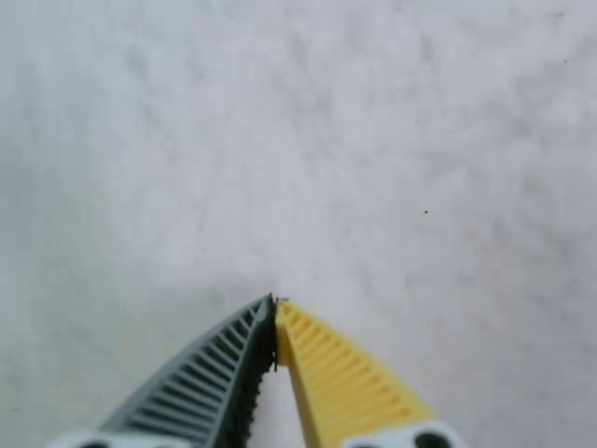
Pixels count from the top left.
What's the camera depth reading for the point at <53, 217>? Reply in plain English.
The camera is 14.4 cm from the point at <53, 217>.
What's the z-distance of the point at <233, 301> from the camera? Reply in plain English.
Estimated at 13.6 cm.
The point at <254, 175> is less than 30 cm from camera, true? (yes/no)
Yes.
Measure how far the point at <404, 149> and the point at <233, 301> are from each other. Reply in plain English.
Approximately 7.6 cm.
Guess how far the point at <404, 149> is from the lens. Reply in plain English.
Roughly 14.1 cm.
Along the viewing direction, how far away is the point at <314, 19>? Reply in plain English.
Close to 15.0 cm.
